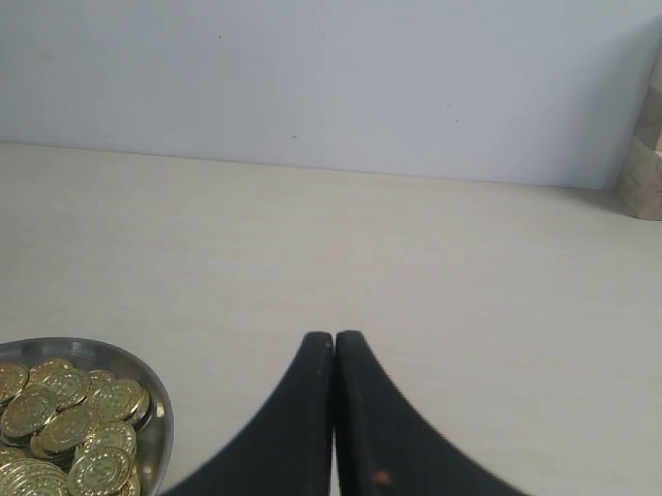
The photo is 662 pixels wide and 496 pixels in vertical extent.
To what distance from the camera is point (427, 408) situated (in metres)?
0.37

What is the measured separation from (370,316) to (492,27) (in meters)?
0.39

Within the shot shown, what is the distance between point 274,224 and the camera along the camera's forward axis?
598 millimetres

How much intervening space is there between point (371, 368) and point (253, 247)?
1.523 feet

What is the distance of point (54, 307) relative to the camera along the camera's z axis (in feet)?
1.47

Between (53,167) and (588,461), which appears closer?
(588,461)

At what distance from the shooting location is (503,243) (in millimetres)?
589

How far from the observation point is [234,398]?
371 millimetres

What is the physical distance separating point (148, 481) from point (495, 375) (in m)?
0.26

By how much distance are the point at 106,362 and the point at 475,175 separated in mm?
541

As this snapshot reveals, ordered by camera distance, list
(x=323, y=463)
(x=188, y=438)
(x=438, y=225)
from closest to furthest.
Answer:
(x=323, y=463) → (x=188, y=438) → (x=438, y=225)

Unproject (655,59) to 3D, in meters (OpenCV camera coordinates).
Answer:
(0.396, -0.205, 0.624)

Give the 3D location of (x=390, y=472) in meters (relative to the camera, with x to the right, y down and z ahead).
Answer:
(0.008, 0.031, 0.065)

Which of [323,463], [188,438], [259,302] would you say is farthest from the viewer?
[259,302]

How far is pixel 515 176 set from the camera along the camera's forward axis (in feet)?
2.38

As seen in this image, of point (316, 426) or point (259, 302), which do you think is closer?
point (316, 426)

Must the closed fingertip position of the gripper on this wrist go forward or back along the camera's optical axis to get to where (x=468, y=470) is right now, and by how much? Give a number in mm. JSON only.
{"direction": "back", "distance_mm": 54}

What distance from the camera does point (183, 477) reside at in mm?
315

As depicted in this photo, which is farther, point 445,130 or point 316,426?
point 445,130

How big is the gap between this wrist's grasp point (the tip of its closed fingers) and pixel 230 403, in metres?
0.27

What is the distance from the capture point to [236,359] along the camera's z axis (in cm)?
40.5

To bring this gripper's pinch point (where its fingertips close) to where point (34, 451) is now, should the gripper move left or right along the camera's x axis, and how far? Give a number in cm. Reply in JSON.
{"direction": "left", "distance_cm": 18.2}

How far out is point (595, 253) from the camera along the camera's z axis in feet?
1.91

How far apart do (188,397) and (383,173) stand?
1.503 ft

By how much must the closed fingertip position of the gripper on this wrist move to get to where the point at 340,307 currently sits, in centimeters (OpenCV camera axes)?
(0.9, 4.0, 34.9)

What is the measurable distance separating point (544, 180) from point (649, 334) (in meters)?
0.31

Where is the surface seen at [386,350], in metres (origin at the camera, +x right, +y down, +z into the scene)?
(0.047, 0.102, 0.423)
